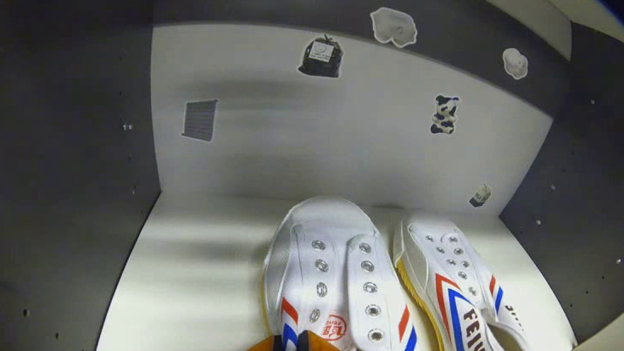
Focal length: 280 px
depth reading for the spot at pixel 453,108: 27 centimeters
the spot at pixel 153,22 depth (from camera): 18 centimeters
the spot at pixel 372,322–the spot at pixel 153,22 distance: 31 centimeters
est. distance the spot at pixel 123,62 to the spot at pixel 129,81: 2 centimeters
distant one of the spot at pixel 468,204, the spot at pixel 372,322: the spot at pixel 468,204
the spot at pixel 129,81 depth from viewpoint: 17 centimeters
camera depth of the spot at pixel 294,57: 22 centimeters
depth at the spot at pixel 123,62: 15 centimeters
